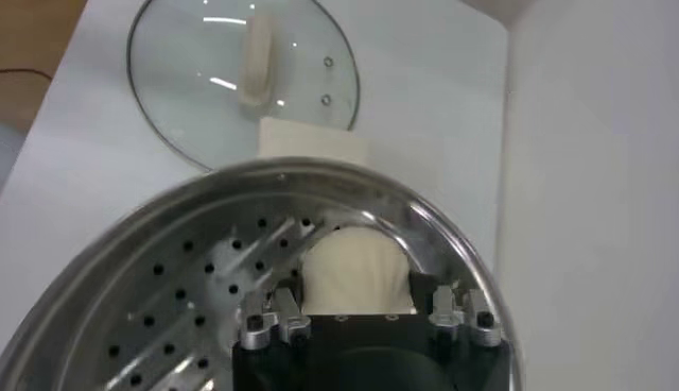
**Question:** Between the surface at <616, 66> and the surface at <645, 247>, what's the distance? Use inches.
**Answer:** 9.0

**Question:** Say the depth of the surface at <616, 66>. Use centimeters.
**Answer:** 42.8

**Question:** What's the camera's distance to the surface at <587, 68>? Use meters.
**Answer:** 0.465

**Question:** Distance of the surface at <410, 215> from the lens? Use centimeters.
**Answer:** 26.0

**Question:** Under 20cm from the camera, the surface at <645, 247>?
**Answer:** No.

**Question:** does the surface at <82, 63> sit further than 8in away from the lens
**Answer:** Yes.

